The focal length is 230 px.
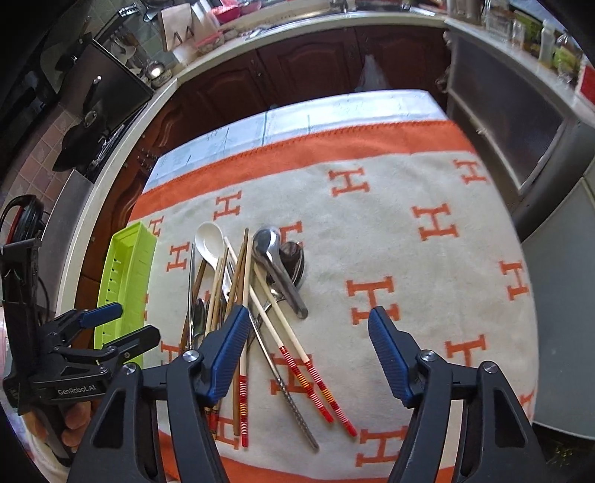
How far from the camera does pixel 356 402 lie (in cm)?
17.8

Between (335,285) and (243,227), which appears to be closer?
(335,285)

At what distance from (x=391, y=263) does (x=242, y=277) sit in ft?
0.517

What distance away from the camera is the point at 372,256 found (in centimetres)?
22.9

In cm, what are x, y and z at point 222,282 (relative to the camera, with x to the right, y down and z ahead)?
(-9.6, 3.0, 24.1)

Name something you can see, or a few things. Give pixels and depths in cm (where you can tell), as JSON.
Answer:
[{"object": "red-striped chopsticks", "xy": [320, 385], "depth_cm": 18.7}, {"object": "metal chopstick", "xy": [293, 405], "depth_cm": 19.0}, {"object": "cloth", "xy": [409, 230], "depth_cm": 22.8}, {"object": "pale counter", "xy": [298, 25]}, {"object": "grey appliance", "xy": [550, 207]}, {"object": "stove", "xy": [106, 148]}]

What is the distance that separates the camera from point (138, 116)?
51.6 cm

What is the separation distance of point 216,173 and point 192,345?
0.916 feet

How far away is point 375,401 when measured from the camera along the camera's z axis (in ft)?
0.571

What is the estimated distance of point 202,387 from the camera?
6.5 cm

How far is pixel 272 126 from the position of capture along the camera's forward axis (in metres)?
0.377

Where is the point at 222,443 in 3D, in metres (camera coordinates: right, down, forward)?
(-0.100, 0.220, 0.186)

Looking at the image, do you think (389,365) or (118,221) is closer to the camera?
(389,365)

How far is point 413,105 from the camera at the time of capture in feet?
1.026

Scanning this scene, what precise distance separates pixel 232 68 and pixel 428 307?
97.3cm

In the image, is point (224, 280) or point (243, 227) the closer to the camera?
point (224, 280)

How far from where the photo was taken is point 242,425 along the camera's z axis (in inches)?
7.38

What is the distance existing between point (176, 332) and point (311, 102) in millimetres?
465
